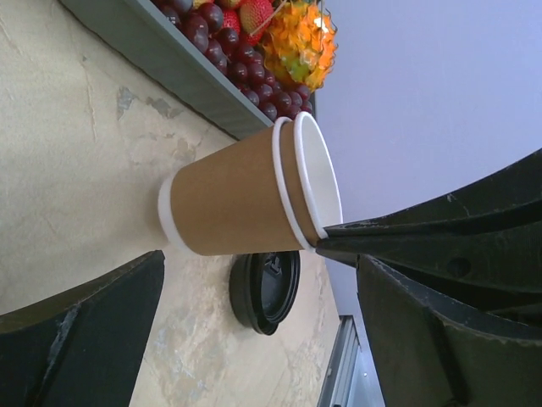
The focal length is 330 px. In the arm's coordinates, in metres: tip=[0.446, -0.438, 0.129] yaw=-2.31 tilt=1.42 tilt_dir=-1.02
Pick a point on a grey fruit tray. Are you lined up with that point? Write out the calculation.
Grey fruit tray: at (132, 25)
Where the gripper would land if it went straight down: (258, 260)
Gap right in the image ≈ -0.045 m
Gap up in the image ≈ 0.139 m
Image right, in the arm's axes = (cos(yaw), sin(yaw)) = (cos(-2.31), sin(-2.31)) = (-0.674, -0.739)
Image up, in the arm's axes = (-sin(yaw), cos(yaw)) = (0.739, -0.674)
Move = gap right · image right + gap up · image up = -0.045 · (-0.674, -0.739) + 0.139 · (0.739, -0.674) = (0.133, -0.060) m
New position = tip + move = (0.446, -0.438) + (0.133, -0.060) = (0.579, -0.498) m
Distance to move = √(0.133² + (-0.060)²) = 0.146 m
Lined up (within 0.02 m)? 0.146 ≥ 0.02, so no
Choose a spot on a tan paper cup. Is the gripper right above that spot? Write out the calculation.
Tan paper cup: at (224, 205)
Where the gripper would land if it went straight down: (258, 260)
Gap right in the image ≈ 0.017 m, after correcting for the viewing angle (in raw pixels, the point is left of the landing spot)
Gap up in the image ≈ 0.040 m
Image right, in the arm's axes = (cos(yaw), sin(yaw)) = (cos(-2.31), sin(-2.31)) = (-0.674, -0.739)
Image up, in the arm's axes = (-sin(yaw), cos(yaw)) = (0.739, -0.674)
Move = gap right · image right + gap up · image up = 0.017 · (-0.674, -0.739) + 0.040 · (0.739, -0.674) = (0.018, -0.040) m
New position = tip + move = (0.446, -0.438) + (0.018, -0.040) = (0.464, -0.478) m
Distance to move = √(0.018² + (-0.040)²) = 0.044 m
Lined up (within 0.02 m)? 0.044 ≥ 0.02, so no
